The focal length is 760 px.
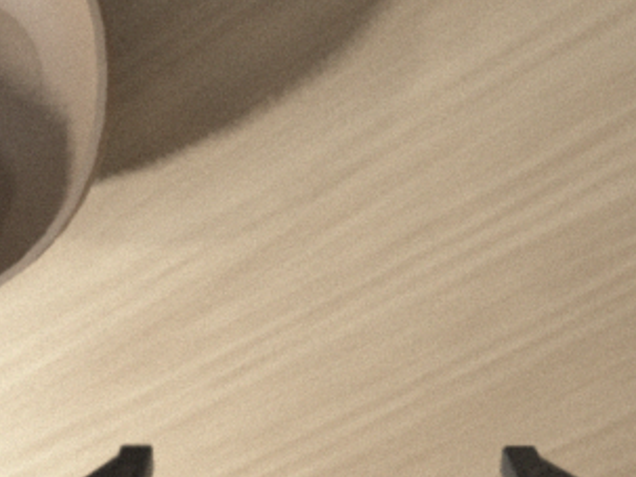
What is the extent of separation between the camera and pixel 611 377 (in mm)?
268

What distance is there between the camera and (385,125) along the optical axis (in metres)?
0.264

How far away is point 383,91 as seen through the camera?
0.862 ft

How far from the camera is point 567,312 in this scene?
0.266 metres

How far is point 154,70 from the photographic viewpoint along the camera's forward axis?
0.886ft

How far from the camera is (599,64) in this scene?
0.834ft
